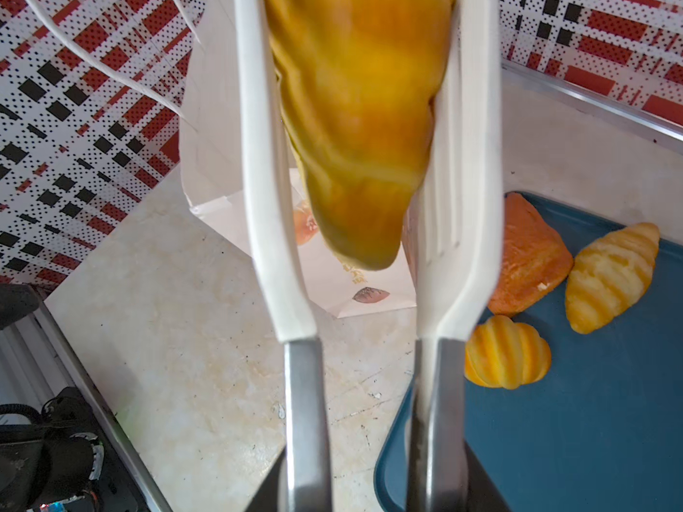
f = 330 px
Input: Who is nearer to the camera, the point at (645,143) or the point at (163,255)?
Output: point at (645,143)
Input: Who is nearer to the camera, the point at (72,172) or the point at (391,21)?
Output: point at (391,21)
Input: Who is nearer to the camera, the point at (653,137) or the point at (349,73)?
Output: point at (349,73)
Input: Guess how far the point at (301,316) is from the lens. Measure in mm. Leave out the unit.
Output: 62
Input: Calculate the distance from the point at (163,255) to the point at (301,316). Measure in mm. Leave out the unit.
Output: 540
Input: How much is the distance from the point at (653,137) to the point at (72,172) in mm? Leave out the unit.
Output: 853
